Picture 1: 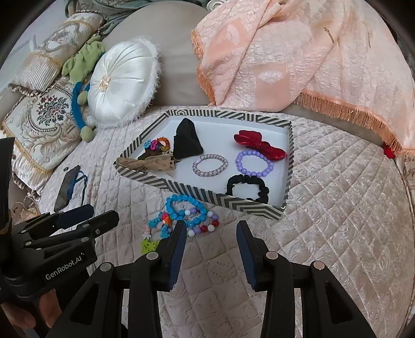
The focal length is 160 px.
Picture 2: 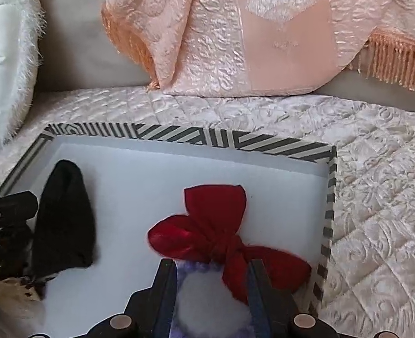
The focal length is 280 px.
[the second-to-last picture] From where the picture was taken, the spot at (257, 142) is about twenty-eight centimetres away.
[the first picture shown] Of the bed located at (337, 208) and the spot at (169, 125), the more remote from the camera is the spot at (169, 125).
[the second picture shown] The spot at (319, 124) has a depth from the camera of twenty-seven centimetres.
